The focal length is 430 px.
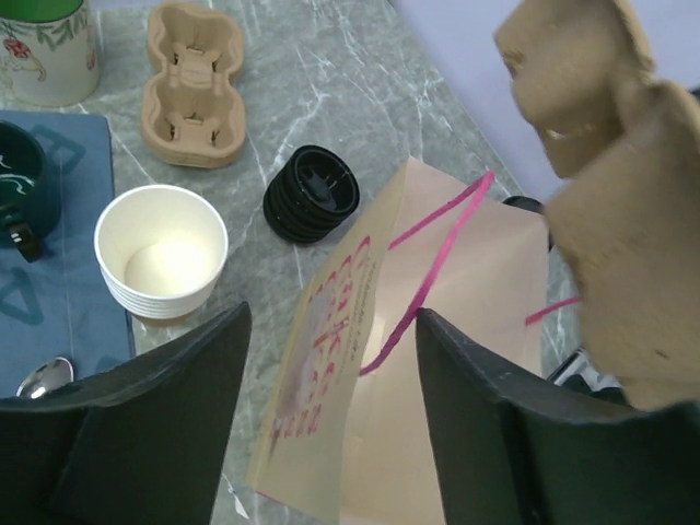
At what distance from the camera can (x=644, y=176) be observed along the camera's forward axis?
115 mm

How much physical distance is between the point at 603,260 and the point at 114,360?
40.8cm

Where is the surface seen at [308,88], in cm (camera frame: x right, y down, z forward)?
(-5.7, -25.6, 61.5)

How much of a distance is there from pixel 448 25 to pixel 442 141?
224mm

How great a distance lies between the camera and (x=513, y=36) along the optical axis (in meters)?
0.188

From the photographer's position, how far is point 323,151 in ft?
1.568

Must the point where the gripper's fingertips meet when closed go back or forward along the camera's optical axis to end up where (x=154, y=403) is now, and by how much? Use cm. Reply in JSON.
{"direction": "back", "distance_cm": 6.9}

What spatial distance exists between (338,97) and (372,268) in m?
0.459

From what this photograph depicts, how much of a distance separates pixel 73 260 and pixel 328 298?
0.266m

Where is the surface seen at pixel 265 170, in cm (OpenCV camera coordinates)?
(-10.5, -12.0, 53.8)

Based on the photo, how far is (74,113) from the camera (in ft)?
1.544

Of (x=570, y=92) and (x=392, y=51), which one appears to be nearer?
(x=570, y=92)

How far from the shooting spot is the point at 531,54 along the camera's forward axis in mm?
177

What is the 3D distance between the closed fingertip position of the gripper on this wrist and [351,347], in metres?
0.085

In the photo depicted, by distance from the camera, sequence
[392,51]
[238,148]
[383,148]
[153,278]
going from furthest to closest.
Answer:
1. [392,51]
2. [383,148]
3. [238,148]
4. [153,278]

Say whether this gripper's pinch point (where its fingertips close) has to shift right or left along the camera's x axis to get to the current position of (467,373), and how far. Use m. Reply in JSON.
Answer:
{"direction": "right", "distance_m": 0.031}

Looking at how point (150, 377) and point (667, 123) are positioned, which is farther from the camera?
point (667, 123)

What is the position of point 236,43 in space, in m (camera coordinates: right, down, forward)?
(-0.135, -0.268, 0.513)

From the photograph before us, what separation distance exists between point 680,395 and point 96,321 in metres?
0.433

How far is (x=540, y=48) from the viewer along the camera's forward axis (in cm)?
17.1

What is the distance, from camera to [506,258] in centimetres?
30.4

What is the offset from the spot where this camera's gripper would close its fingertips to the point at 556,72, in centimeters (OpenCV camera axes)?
(8.4, -9.0, 1.0)

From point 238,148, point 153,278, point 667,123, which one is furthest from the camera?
point 238,148

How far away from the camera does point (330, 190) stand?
1.603ft

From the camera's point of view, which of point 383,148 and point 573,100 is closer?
point 573,100

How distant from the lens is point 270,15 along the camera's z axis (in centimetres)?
63.9

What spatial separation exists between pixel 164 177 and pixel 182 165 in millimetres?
26
